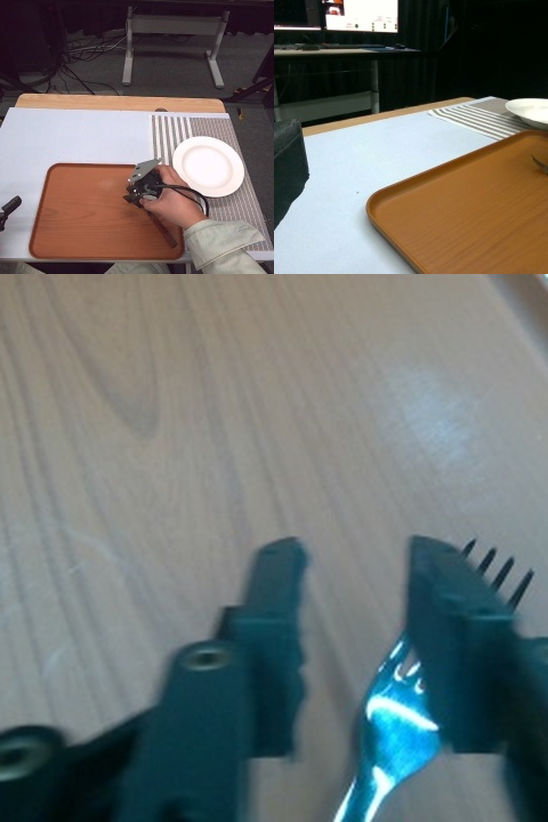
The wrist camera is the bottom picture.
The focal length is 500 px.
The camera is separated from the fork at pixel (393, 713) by 5.1 inches.
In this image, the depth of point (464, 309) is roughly 7.1 inches.
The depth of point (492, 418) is 6.4 inches.
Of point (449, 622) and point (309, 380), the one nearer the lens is point (449, 622).
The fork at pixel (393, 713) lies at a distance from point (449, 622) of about 2.5 inches.
